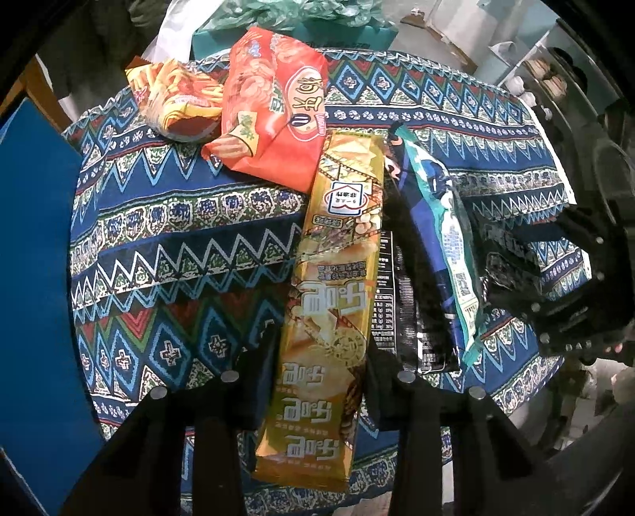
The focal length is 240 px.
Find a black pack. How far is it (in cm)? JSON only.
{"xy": [396, 301], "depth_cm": 13.2}
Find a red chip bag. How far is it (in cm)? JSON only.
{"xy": [278, 115], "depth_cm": 13.6}
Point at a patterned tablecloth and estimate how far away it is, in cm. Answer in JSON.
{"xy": [166, 245], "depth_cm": 13.1}
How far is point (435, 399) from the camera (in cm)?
6.3
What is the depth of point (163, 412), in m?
0.055
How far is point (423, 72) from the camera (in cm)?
20.0
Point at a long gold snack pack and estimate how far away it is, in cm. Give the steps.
Location: (337, 286)
Endpoints: (287, 304), (371, 316)
Apparent span = sqrt((371 - 287)**2 + (316 - 304)**2) = 85 px
Real span ~ 3.7 cm
Depth = focal length * real span / apparent span = 240 * 3.7 / 85 = 10.4 cm
